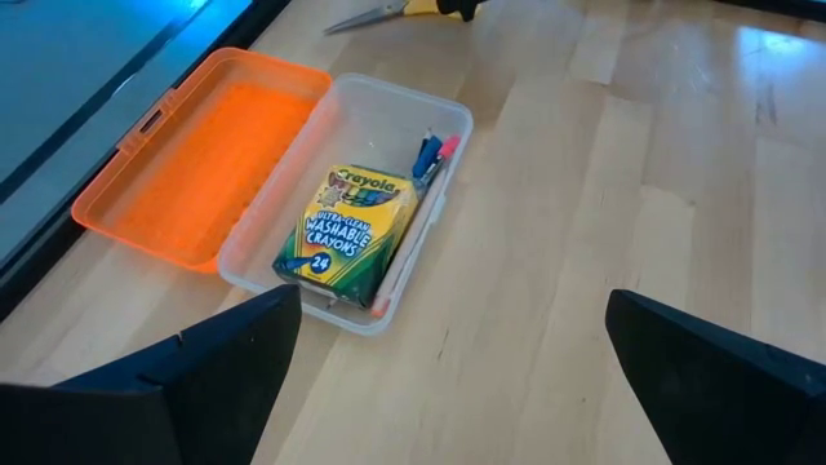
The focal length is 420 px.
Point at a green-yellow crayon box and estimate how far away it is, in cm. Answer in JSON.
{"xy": [342, 240], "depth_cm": 30.2}
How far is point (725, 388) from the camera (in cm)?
7.1
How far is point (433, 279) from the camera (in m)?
0.33
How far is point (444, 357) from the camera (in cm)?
30.0
